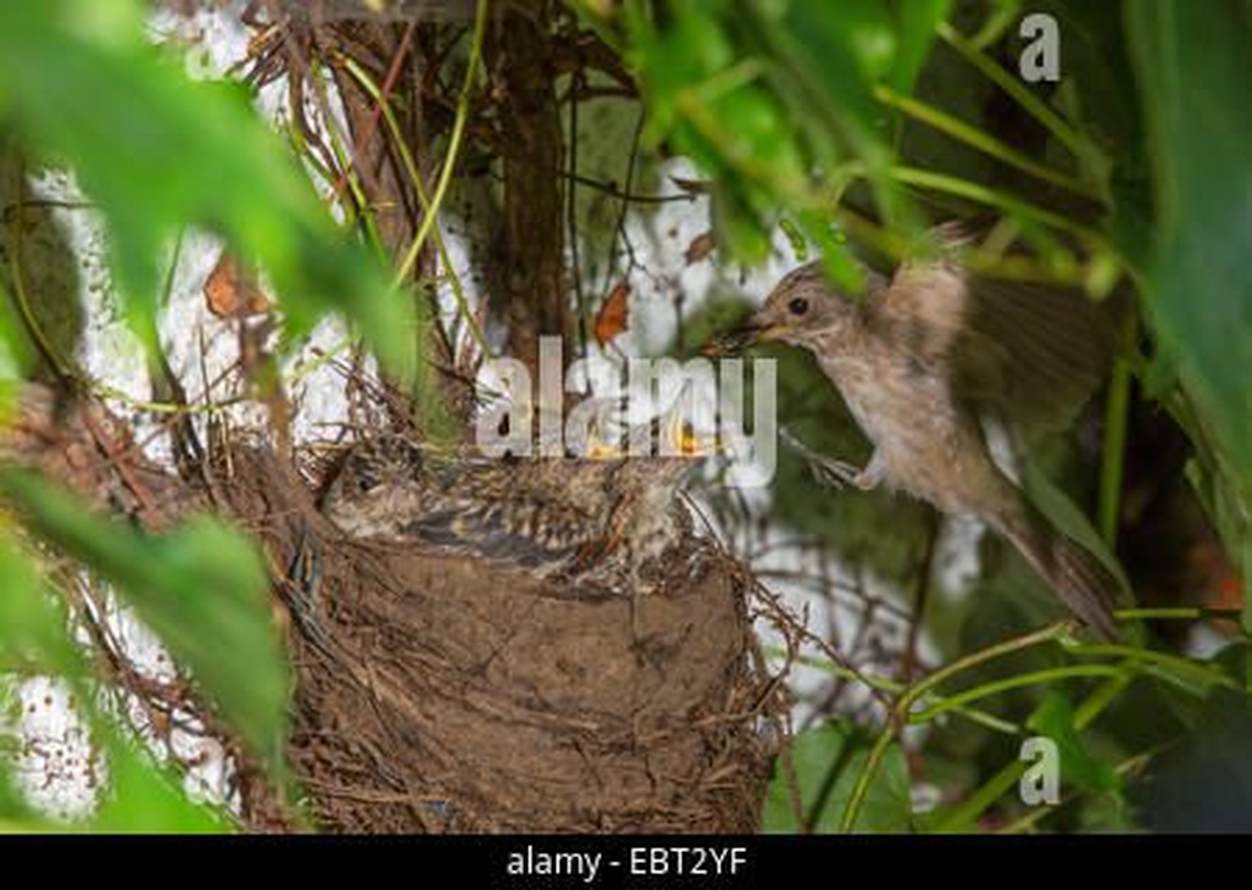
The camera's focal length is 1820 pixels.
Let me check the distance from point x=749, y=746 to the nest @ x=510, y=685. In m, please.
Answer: 0.066
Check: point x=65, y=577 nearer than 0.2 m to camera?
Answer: no
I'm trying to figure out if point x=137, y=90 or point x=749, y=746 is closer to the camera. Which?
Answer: point x=137, y=90
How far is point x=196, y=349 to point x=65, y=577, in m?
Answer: 0.066
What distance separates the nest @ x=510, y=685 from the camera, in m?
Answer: 0.443
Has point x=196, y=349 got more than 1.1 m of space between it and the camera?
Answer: no
